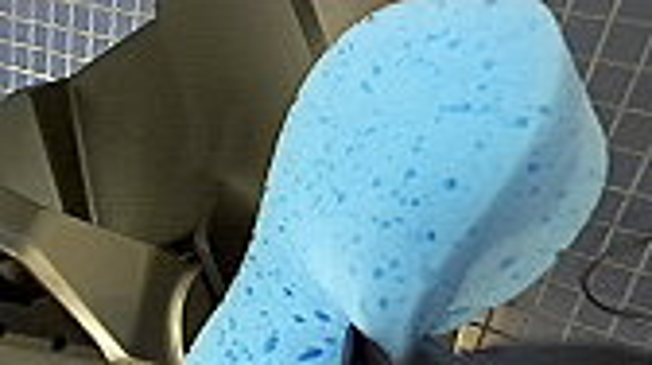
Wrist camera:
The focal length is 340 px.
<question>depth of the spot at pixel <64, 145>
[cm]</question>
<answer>The depth is 38.9 centimetres.</answer>
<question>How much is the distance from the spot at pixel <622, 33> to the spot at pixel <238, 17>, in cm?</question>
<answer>Close to 50.1 centimetres.</answer>
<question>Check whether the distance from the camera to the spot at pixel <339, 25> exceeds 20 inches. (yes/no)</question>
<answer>no</answer>
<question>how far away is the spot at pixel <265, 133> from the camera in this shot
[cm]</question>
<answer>Its depth is about 28.5 centimetres.</answer>
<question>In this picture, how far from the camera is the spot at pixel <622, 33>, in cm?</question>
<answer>Depth: 44.5 centimetres.</answer>
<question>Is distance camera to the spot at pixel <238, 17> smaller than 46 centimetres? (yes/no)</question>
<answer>yes</answer>
